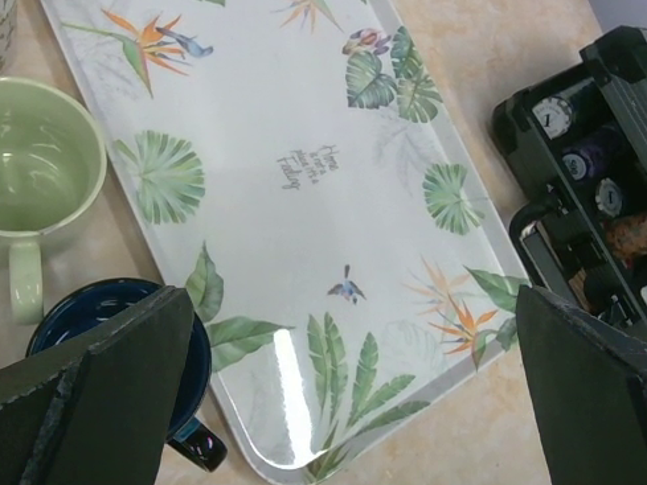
1. Tell me how far into the scene point (x=420, y=152) sits, measured from the camera.
[A] 75.0 centimeters [B] 106.6 centimeters [C] 52.7 centimeters [D] 151.7 centimeters
C
2. Ranking point (x=258, y=309) and point (x=397, y=247) by distance from the camera, which comes out farther?
[A] point (x=397, y=247) [B] point (x=258, y=309)
A
3. Check which of point (x=136, y=93) and point (x=646, y=220) is farther from the camera.
[A] point (x=136, y=93) [B] point (x=646, y=220)
B
4. Quick one: point (x=12, y=109) or point (x=572, y=267), which is farther out from the camera?
[A] point (x=572, y=267) [B] point (x=12, y=109)
A
5. How far apart are point (x=420, y=152) and point (x=572, y=267) in real space, point to point?
[A] 28.6 centimeters [B] 18.6 centimeters
B
6. distance from point (x=136, y=93) to point (x=397, y=247)?
[A] 14.6 centimeters [B] 39.0 centimeters [C] 23.9 centimeters
C
